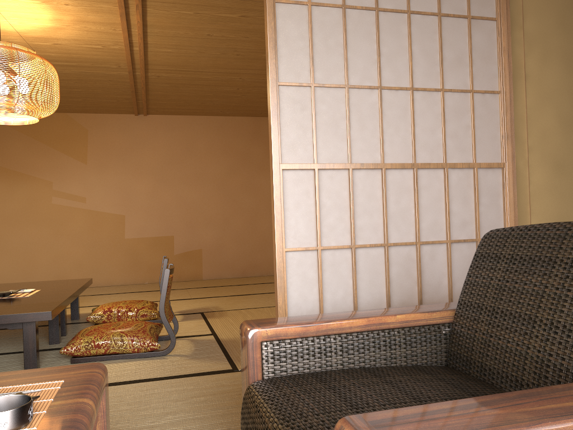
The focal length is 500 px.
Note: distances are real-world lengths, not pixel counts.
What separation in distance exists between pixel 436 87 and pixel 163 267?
2557 mm

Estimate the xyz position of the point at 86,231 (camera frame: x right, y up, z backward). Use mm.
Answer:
(-2872, -95, -7122)

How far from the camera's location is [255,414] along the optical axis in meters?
1.10

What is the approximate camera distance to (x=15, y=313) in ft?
9.01

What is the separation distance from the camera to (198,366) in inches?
112

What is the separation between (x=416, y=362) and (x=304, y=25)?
6.94 ft

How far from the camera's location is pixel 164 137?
742 centimetres

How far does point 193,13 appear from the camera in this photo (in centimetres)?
395

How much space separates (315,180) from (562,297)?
92 centimetres

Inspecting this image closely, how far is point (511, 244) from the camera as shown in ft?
4.29

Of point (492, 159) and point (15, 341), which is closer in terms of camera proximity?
point (492, 159)

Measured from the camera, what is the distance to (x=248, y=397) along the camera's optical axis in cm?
121

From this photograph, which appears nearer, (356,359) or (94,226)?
(356,359)

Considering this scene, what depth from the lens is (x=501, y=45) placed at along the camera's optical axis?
6.55 feet

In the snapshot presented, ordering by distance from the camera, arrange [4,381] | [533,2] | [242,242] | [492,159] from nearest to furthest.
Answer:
[4,381]
[533,2]
[492,159]
[242,242]

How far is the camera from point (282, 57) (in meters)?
2.80

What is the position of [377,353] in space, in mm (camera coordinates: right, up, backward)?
(255, -358, -1383)

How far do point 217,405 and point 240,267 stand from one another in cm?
551

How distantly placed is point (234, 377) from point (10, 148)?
5853 millimetres

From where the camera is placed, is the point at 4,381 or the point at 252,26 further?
the point at 252,26

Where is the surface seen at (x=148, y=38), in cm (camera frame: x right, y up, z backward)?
(-124, 166, -443)

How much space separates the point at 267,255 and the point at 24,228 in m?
3.50

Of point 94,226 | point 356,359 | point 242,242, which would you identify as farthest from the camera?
point 242,242
